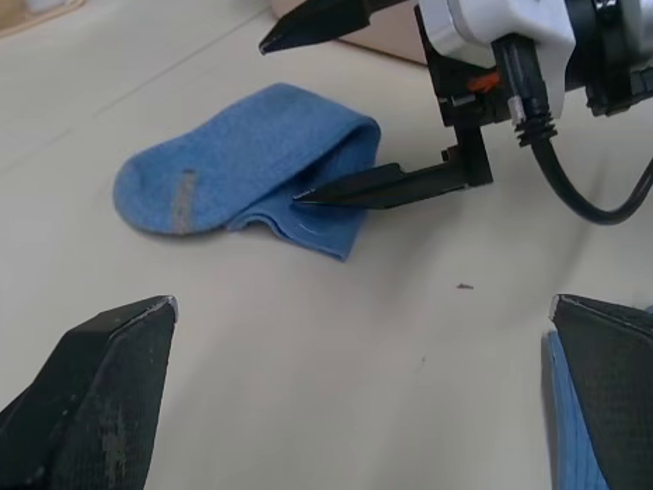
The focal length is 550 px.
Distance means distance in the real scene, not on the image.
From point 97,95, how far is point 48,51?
0.076 meters

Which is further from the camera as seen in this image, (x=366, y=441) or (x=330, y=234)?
(x=330, y=234)

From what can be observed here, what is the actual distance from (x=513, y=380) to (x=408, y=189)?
8.6 cm

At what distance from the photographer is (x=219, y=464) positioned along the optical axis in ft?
0.547

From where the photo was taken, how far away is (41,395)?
6.4 cm

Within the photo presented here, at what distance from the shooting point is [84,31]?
1.303 ft

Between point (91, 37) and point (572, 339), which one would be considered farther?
point (91, 37)

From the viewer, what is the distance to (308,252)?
0.241m

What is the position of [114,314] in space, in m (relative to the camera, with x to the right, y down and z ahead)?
(-0.033, 0.011, 0.086)

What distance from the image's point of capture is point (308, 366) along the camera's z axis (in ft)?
0.647

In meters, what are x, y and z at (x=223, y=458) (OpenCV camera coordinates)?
(-0.032, 0.066, 0.168)

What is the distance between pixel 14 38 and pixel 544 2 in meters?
0.365

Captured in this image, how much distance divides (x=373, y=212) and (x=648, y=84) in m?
0.121

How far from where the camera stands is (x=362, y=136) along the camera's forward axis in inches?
10.49

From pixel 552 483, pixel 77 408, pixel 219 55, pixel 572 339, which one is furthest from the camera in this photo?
pixel 219 55

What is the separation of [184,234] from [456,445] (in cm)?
14.1

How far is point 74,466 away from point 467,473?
0.142 metres

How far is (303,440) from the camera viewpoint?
6.92 inches

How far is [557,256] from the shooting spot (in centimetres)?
25.2

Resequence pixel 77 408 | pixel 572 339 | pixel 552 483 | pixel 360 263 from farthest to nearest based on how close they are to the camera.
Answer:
1. pixel 360 263
2. pixel 552 483
3. pixel 572 339
4. pixel 77 408

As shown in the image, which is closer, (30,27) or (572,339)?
(572,339)

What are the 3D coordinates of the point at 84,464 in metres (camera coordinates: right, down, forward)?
(-0.028, 0.025, 0.062)

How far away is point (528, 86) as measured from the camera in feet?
0.517
